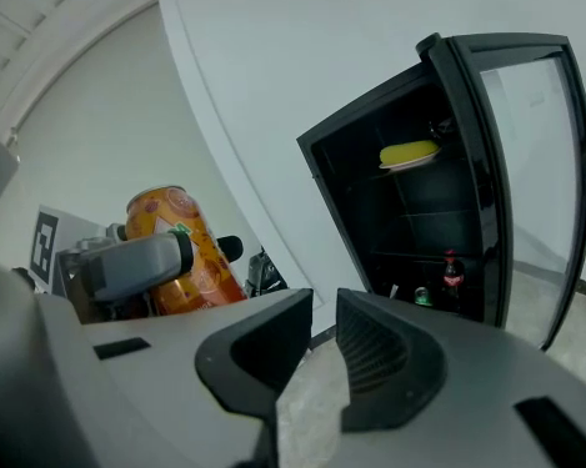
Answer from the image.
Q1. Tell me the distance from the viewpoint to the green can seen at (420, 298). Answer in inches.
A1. 24 in

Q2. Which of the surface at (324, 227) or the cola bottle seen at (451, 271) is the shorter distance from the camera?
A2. The cola bottle seen at (451, 271)

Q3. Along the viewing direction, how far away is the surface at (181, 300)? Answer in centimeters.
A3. 13 cm

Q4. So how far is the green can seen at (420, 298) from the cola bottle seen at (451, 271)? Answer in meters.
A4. 0.27 m

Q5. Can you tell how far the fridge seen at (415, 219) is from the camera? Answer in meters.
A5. 0.61 m

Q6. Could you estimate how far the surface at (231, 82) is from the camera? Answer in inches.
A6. 28 in

